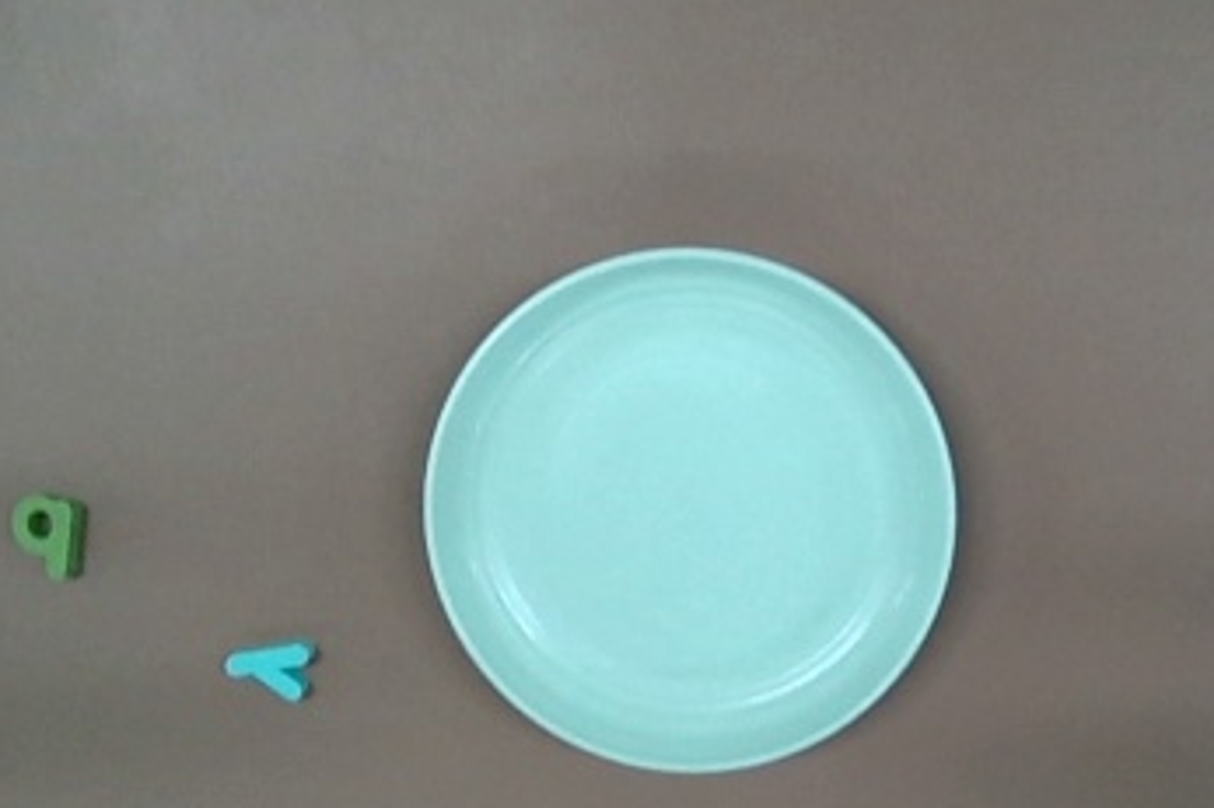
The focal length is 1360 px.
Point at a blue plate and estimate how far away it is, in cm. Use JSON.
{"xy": [687, 466], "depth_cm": 52.3}
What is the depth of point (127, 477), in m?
0.539
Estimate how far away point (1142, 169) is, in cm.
50.2
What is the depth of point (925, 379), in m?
0.519
